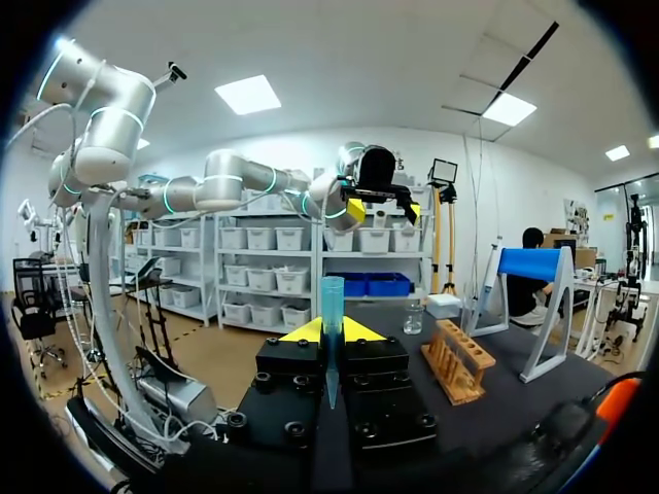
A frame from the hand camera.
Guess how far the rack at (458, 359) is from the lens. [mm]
296 millimetres
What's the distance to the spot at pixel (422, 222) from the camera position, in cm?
234.8 centimetres
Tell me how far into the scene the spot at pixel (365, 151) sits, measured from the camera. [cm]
37.5 centimetres
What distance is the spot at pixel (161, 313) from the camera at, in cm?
118.0 centimetres
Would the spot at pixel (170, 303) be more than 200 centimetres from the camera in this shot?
yes
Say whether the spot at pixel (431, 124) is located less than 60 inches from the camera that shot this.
no
